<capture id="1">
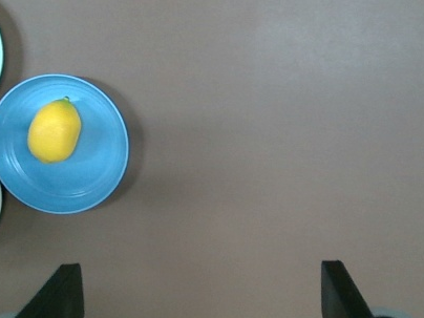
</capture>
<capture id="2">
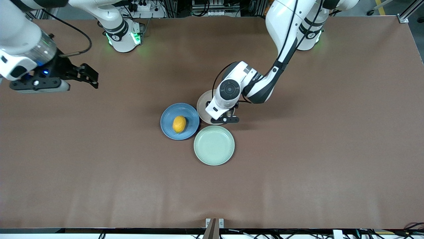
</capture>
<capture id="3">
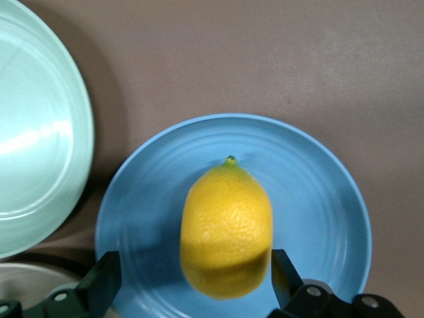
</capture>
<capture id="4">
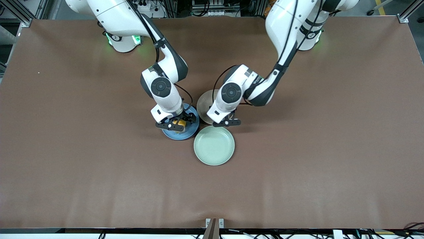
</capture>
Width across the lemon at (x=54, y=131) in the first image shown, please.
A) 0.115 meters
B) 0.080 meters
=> B)
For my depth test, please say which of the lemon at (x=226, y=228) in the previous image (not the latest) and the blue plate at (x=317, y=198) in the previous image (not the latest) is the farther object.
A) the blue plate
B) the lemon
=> A)
